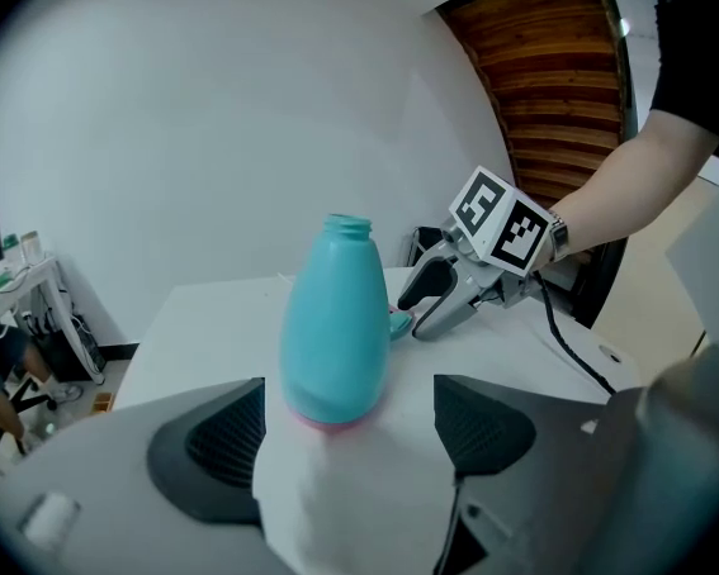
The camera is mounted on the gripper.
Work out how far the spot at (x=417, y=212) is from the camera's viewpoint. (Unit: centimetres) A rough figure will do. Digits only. 131
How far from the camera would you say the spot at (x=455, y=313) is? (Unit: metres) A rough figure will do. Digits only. 0.20
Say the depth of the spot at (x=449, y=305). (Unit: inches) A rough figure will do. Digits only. 8
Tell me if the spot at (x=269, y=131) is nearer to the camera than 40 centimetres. no
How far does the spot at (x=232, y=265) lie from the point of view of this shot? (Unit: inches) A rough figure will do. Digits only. 35
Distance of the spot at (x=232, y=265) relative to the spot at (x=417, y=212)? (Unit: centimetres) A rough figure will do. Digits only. 125
